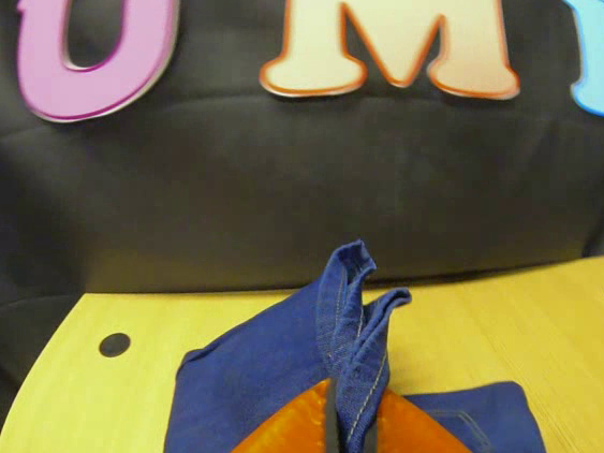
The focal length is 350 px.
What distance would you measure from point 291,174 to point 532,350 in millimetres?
378

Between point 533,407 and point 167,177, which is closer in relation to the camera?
point 533,407

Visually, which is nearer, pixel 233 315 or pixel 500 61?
pixel 500 61

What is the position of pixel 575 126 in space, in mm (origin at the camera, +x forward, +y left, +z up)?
(354, -378, 175)

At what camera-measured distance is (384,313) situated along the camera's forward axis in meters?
0.157

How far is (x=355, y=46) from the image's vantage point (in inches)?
12.73

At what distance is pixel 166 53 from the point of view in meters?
0.318

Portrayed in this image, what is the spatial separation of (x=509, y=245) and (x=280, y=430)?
47.7 centimetres

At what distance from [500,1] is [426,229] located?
36.9 centimetres

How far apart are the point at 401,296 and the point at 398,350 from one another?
23.7 cm

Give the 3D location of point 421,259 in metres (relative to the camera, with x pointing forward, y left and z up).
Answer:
(0.462, -0.168, -0.052)

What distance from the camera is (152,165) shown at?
0.396 meters

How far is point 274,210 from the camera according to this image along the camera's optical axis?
16.81 inches

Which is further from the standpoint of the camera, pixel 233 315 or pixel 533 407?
pixel 233 315

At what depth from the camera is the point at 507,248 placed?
1.483ft

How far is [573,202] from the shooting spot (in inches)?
16.22

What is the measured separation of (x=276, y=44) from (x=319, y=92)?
0.080 m

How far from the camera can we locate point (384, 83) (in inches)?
13.50

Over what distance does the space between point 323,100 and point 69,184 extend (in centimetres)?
37.1

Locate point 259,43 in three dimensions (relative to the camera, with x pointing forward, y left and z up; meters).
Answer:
(0.321, 0.055, 0.223)

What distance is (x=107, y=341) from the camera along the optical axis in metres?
0.425
